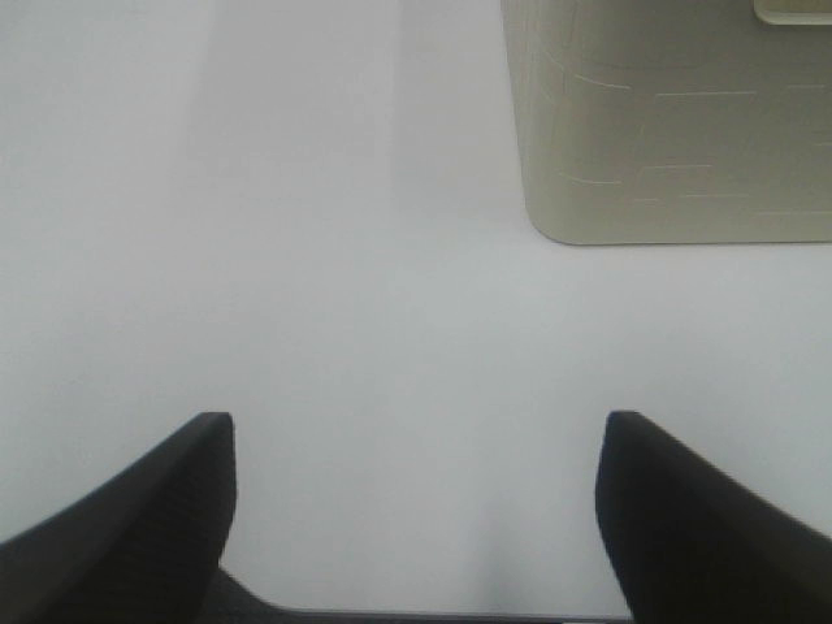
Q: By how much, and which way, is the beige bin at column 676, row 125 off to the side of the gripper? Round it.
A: 13 centimetres right
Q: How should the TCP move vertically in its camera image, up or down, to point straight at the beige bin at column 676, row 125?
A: up
